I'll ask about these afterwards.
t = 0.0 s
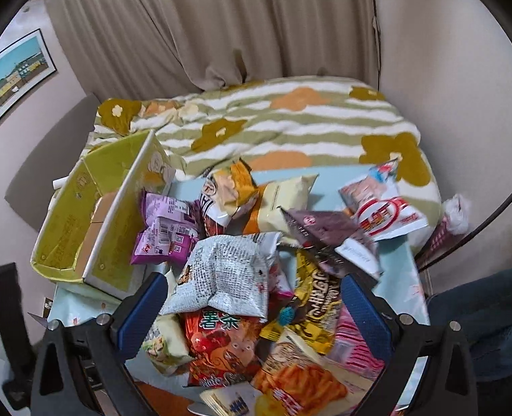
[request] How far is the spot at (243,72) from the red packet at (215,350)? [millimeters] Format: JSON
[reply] {"result_mm": 1438}
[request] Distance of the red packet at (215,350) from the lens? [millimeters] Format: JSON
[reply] {"result_mm": 164}
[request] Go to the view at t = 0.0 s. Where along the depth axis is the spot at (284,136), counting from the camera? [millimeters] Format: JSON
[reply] {"result_mm": 751}
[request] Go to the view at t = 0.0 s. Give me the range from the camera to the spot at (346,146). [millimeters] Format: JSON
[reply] {"result_mm": 653}
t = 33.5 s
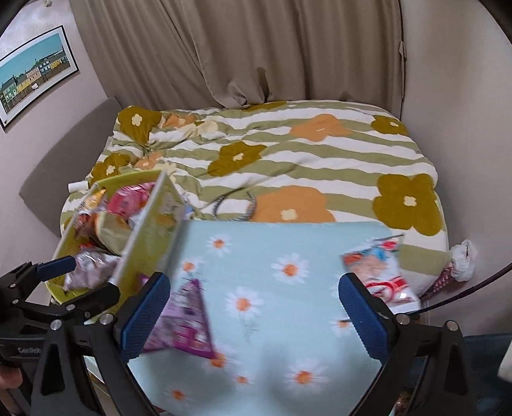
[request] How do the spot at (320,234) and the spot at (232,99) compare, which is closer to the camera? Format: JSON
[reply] {"result": "spot at (320,234)"}
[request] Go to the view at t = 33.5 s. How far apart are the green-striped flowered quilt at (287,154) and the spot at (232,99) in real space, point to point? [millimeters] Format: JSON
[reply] {"result_mm": 665}
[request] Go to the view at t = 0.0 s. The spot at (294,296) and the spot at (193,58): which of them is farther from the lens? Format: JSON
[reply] {"result": "spot at (193,58)"}
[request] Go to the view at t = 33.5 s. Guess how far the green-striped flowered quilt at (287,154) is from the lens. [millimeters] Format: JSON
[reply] {"result_mm": 789}
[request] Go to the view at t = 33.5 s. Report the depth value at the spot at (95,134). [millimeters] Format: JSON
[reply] {"result_mm": 1088}
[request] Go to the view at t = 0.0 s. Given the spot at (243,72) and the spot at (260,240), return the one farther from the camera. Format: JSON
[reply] {"result": "spot at (243,72)"}
